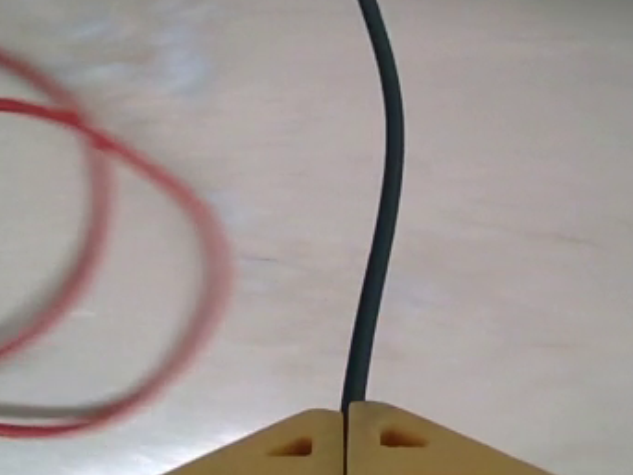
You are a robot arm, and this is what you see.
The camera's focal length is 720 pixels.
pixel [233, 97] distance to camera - 21.2 cm
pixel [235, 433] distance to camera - 22.9 cm
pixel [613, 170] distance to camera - 30.7 cm
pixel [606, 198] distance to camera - 30.6 cm
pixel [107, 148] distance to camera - 19.6 cm
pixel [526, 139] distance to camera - 27.7 cm
